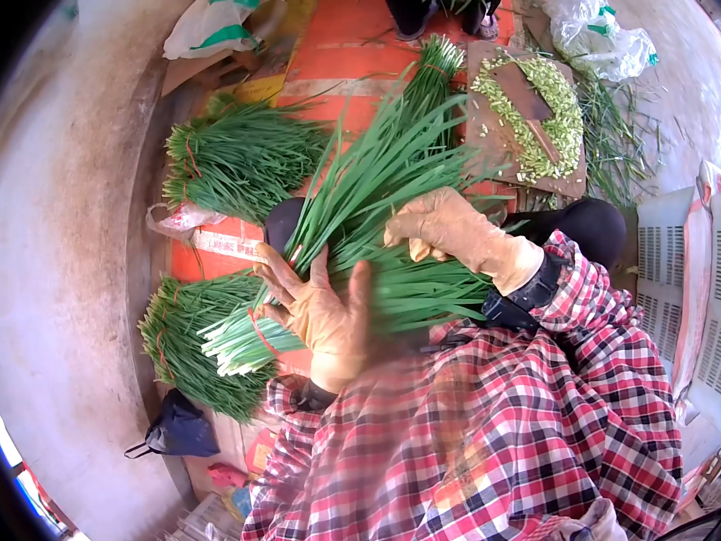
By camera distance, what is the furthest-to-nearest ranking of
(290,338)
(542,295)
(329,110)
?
(329,110) → (290,338) → (542,295)

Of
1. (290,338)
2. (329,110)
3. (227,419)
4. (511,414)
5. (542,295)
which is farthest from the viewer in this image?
(227,419)

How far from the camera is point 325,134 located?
0.722 meters

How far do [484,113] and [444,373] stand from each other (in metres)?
0.597

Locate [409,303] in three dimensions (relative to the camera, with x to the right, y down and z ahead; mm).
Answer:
(57, 39, 322)

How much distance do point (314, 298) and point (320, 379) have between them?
0.303ft

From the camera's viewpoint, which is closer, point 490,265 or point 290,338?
point 490,265

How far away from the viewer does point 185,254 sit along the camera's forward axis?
86.1 centimetres

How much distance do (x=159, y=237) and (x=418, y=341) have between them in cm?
107.1

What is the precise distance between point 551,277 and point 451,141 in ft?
1.864

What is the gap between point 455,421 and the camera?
7.68 inches

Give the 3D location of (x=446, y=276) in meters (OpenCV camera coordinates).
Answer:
(0.101, 0.007, 0.315)

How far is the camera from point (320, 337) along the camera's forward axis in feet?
0.993

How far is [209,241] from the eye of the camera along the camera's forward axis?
33.88 inches

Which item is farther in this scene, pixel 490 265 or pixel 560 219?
pixel 560 219

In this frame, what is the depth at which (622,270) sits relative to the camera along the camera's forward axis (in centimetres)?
63.7

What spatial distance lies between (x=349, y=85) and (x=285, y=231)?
2.047 ft

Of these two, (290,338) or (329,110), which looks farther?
(329,110)

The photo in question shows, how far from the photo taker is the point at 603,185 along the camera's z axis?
60.9cm

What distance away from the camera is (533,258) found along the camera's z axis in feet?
0.754

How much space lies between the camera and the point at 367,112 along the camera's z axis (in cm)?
71.3

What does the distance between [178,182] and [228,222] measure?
24.9 cm

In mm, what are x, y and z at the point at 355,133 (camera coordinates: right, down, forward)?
(-20, -371, 688)
